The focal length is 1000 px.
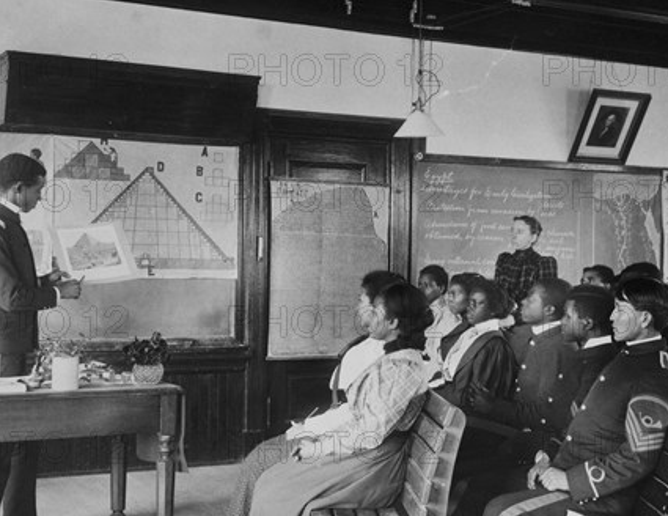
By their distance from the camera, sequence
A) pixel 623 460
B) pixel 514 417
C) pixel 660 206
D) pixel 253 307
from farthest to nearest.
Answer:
1. pixel 660 206
2. pixel 253 307
3. pixel 514 417
4. pixel 623 460

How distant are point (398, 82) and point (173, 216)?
78.6 inches

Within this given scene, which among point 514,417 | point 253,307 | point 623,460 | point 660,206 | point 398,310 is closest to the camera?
point 623,460

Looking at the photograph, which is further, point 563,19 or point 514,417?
point 563,19

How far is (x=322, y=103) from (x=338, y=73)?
0.85ft

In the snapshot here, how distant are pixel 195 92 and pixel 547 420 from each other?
330 centimetres

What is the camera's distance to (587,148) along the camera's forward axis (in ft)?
26.5

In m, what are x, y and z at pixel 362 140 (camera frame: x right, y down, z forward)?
(0.21, -0.85, 7.27)

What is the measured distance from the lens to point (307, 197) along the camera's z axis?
706 centimetres

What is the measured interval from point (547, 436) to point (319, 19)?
374 cm

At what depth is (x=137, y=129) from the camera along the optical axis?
646 centimetres

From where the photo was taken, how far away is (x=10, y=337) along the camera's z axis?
181 inches

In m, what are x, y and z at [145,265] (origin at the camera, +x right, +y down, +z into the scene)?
(-1.23, 0.05, 6.58)

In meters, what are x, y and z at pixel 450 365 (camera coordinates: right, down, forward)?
(0.59, 0.54, 4.99)

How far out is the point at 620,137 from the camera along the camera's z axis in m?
8.21

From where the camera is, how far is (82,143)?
637 cm

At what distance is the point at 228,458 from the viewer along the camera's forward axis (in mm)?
6820

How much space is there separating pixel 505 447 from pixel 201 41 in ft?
11.7

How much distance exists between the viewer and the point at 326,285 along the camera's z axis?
7.10 metres

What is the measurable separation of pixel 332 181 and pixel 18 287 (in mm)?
3066

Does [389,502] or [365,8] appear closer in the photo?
[389,502]

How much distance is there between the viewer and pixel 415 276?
24.6ft

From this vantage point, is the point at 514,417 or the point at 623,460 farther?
the point at 514,417
